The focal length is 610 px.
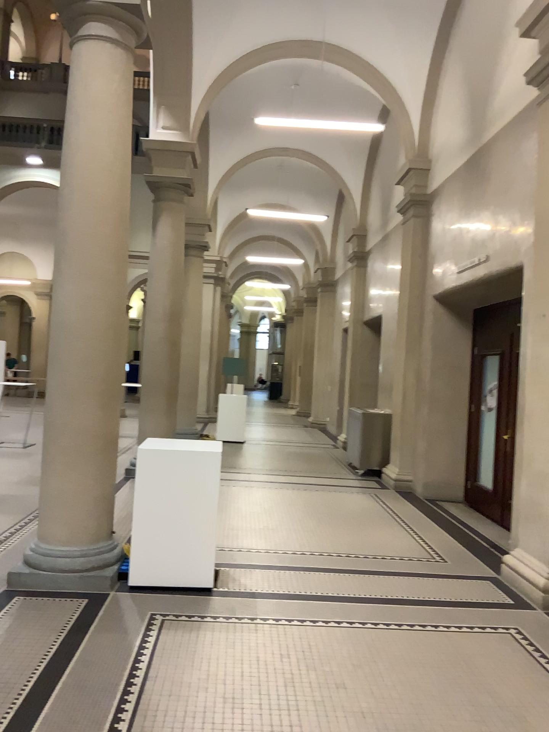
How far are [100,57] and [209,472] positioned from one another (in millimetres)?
3071

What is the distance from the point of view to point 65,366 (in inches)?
170

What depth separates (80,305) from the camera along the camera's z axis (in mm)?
4379

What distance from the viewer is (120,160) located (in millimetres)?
4445

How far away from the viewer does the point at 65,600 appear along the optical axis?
13.2ft

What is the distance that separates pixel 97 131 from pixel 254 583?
3.48m

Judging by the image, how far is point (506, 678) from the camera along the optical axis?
332cm

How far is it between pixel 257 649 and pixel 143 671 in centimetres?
67

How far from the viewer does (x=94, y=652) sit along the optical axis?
131 inches

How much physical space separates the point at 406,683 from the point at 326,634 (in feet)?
2.08

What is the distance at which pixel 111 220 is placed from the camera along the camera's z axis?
14.6 ft

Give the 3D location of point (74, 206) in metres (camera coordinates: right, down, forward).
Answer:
(-1.44, -1.10, 4.41)

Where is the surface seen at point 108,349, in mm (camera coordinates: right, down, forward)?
(-1220, -68, 4520)

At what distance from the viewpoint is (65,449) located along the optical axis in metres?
4.30

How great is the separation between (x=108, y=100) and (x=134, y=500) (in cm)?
288

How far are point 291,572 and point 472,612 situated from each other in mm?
1347

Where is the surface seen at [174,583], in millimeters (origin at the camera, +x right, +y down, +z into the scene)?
(-700, 1593, 4316)

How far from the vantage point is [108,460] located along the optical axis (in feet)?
15.0
